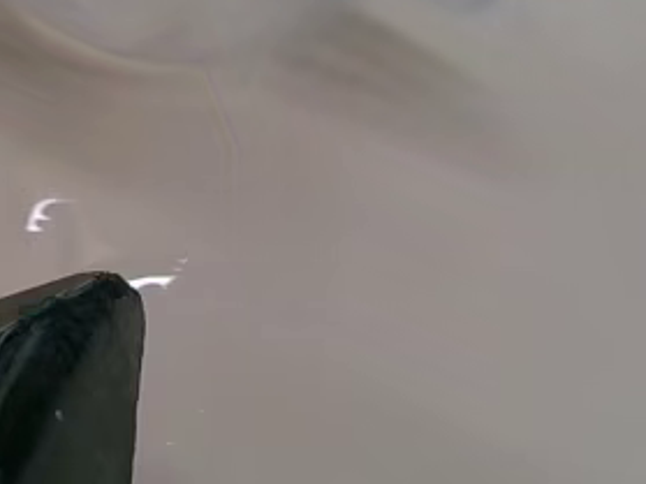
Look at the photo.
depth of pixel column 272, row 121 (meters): 0.178
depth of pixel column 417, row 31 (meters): 0.192
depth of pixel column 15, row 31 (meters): 0.173
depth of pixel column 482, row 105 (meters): 0.187
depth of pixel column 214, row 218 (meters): 0.167
